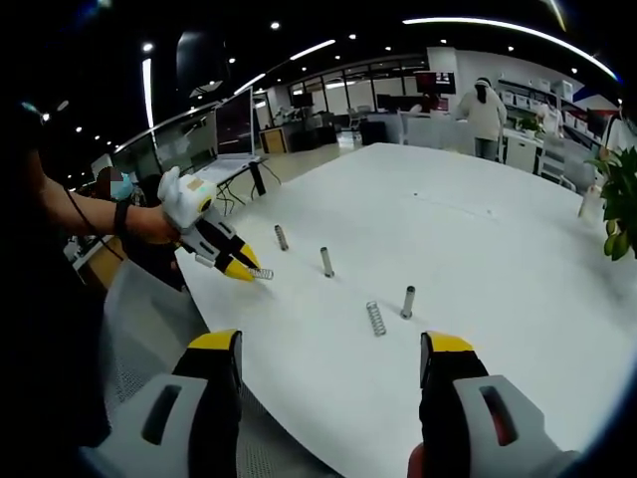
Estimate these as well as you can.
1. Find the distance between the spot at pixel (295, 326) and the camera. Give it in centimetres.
About 29 centimetres
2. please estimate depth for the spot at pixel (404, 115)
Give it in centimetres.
About 195 centimetres
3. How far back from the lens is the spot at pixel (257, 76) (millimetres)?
About 4363 millimetres
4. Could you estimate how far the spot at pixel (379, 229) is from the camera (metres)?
About 0.44 metres
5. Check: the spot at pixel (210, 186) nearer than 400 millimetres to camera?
Yes
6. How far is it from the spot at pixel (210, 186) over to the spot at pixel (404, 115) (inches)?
About 95 inches
